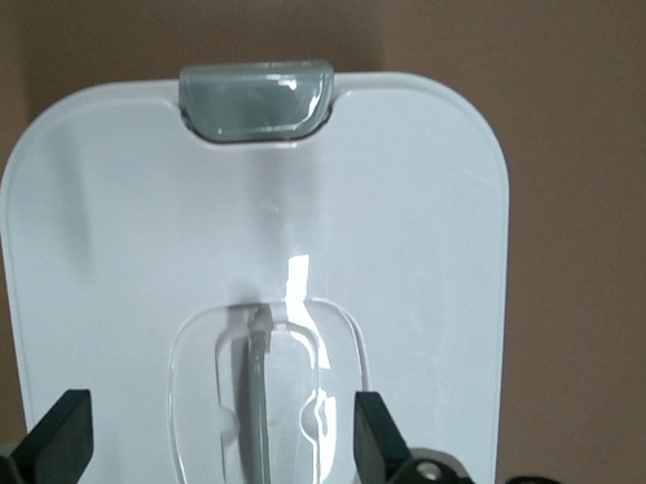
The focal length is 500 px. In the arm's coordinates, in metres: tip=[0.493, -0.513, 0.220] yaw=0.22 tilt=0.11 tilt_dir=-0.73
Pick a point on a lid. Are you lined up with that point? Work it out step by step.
Lid: pixel (222, 286)
Going straight down, the gripper lands at: (221, 337)
Gap right in the image ≈ 0.001 m
Gap up in the image ≈ 0.025 m
Image right, in the arm's axes = (cos(yaw), sin(yaw)) = (cos(0.22), sin(0.22)) = (0.976, 0.218)
Image up, in the arm's axes = (-sin(yaw), cos(yaw)) = (-0.218, 0.976)
Move = gap right · image right + gap up · image up = 0.001 · (0.976, 0.218) + 0.025 · (-0.218, 0.976) = (-0.004, 0.025) m
New position = tip + move = (0.493, -0.513) + (-0.004, 0.025) = (0.489, -0.488) m
Distance to move = √((-0.004)² + 0.025²) = 0.025 m
Lined up (within 0.02 m)? 0.025 ≥ 0.02, so no
